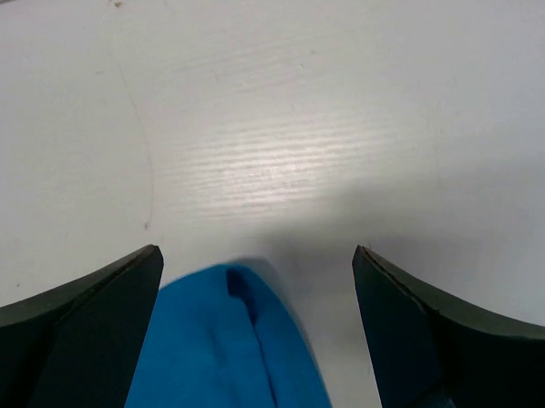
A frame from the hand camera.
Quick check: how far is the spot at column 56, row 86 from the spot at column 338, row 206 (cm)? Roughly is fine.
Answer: 22 centimetres
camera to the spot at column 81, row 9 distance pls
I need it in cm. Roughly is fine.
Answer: 26 centimetres
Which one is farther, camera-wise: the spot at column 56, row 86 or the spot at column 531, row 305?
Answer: the spot at column 56, row 86
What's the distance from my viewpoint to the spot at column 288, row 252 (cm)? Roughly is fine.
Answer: 24 centimetres
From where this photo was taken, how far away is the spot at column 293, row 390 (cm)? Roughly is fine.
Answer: 24 centimetres
